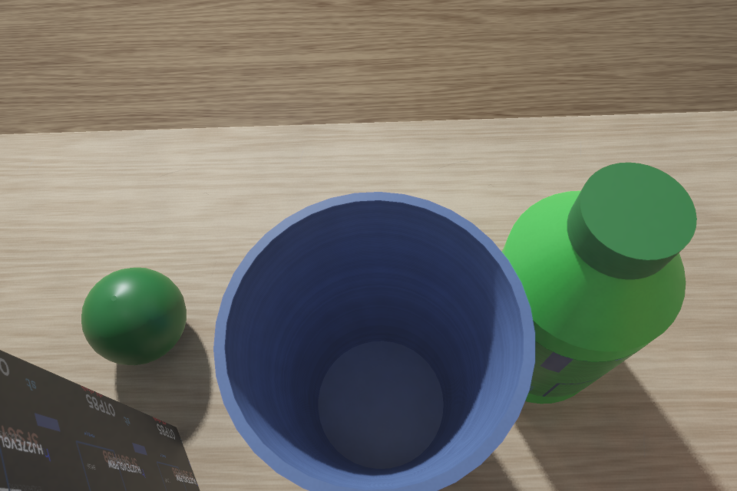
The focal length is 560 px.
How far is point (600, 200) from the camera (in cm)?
15.1
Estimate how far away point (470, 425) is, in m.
0.176
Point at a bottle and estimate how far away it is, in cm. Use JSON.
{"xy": [600, 272], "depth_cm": 15.6}
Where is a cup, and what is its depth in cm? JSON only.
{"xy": [374, 345], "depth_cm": 25.5}
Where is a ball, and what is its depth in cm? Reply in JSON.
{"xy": [133, 316], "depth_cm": 22.7}
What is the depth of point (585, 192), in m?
0.152
